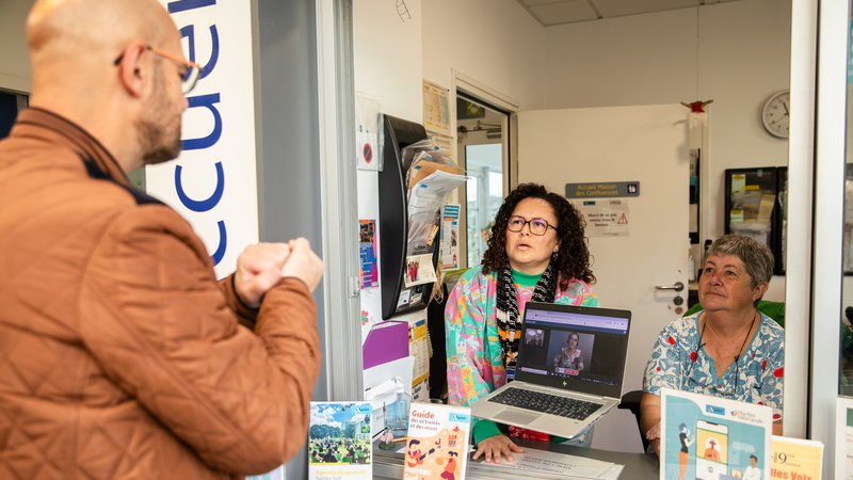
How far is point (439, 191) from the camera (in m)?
1.844
